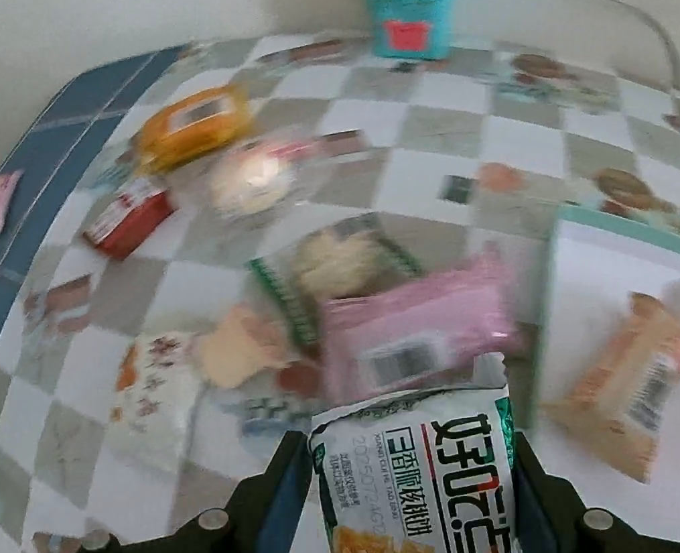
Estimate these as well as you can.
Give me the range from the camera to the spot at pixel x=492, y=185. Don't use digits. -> eleven inches
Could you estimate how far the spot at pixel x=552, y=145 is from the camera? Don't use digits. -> eleven inches
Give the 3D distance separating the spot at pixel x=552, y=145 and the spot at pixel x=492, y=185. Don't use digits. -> three inches
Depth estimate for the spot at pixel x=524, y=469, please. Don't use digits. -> three inches
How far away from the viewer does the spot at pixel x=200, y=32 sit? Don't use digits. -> nineteen inches
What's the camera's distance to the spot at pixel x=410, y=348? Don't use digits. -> seven inches
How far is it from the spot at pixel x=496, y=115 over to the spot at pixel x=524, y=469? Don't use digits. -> twelve inches
